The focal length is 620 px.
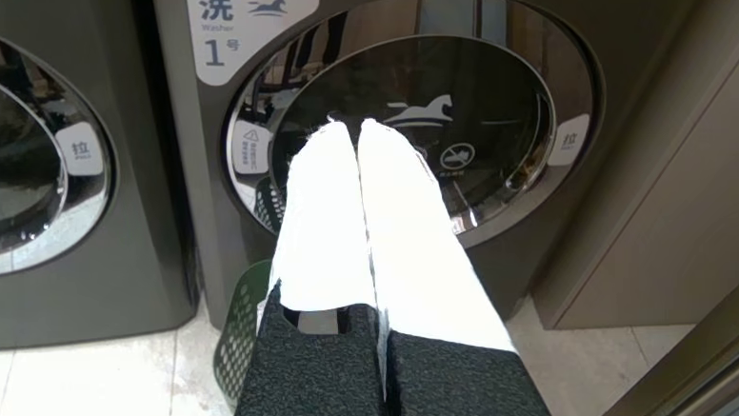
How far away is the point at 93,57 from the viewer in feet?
2.432

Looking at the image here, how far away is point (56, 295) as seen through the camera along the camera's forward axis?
1107 millimetres

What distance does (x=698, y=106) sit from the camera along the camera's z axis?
3.008ft

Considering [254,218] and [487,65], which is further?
[254,218]

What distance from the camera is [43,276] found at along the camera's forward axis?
3.462 feet

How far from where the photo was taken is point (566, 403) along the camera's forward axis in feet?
4.406

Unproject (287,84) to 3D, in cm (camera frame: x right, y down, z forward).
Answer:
(-10.8, -16.1, 78.9)

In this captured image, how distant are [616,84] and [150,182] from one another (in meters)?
0.705

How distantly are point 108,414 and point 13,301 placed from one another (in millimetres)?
289

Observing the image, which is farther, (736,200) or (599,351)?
(599,351)

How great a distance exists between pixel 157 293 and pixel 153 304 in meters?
0.038

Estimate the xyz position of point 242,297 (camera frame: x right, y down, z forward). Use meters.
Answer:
(-0.229, 0.158, 1.100)

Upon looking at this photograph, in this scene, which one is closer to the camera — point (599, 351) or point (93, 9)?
point (93, 9)

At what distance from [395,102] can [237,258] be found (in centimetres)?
43.1

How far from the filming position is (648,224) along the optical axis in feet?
3.748

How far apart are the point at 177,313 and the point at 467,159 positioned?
0.688m

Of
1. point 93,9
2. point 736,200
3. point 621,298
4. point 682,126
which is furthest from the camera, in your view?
point 621,298

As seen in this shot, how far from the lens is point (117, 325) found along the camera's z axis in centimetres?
124.0

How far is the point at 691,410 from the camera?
718mm

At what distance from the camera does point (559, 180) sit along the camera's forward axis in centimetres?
102.5

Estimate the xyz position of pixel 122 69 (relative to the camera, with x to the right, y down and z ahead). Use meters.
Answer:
(-0.324, -0.182, 0.773)

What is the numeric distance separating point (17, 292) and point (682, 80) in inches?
45.03

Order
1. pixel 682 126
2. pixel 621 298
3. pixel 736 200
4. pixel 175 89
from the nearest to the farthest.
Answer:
pixel 175 89, pixel 682 126, pixel 736 200, pixel 621 298
